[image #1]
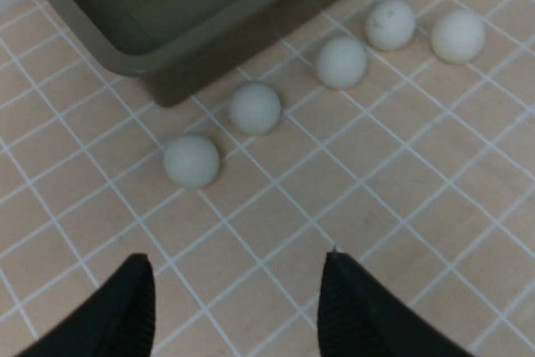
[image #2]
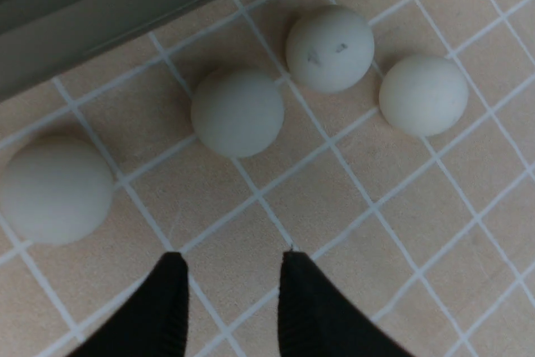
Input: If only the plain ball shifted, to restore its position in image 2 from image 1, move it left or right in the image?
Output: left
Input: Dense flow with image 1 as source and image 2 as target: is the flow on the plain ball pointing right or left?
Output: left
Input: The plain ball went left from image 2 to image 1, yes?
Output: no
